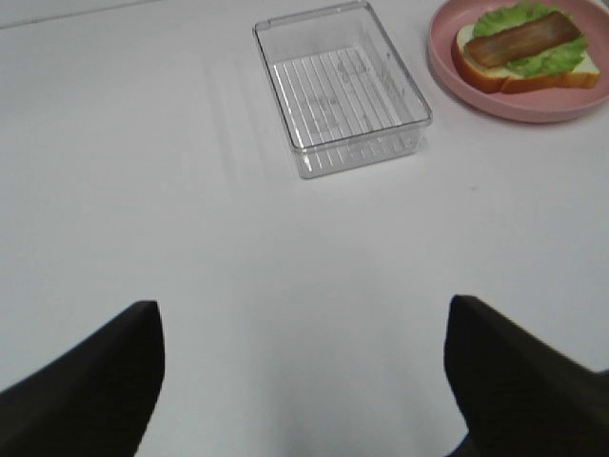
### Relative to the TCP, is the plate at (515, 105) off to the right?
yes

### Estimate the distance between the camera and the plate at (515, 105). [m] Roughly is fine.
0.46 meters

